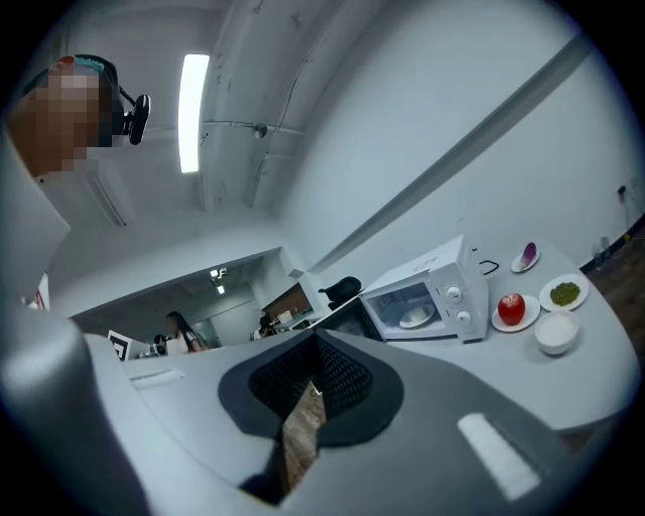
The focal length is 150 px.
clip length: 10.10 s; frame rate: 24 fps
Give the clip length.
10.10 s
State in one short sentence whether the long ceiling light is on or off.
The ceiling light is on.
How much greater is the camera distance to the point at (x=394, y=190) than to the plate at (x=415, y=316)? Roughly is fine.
about 0.8 metres
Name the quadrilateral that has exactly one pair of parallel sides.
a trapezoid (trapezium)
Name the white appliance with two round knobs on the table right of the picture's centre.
a microwave oven
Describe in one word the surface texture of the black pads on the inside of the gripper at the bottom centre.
ridged
